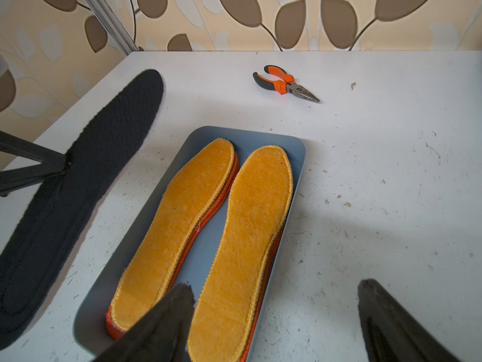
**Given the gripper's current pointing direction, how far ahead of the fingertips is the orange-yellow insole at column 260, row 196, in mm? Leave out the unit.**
152

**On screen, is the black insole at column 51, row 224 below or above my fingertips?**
above

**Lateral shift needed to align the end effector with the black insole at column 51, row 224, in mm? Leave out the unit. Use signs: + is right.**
-175

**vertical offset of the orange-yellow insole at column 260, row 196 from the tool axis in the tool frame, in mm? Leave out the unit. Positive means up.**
-42

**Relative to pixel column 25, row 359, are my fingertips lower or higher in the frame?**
higher

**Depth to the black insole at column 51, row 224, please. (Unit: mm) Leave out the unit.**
161

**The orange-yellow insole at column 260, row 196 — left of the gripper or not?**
yes

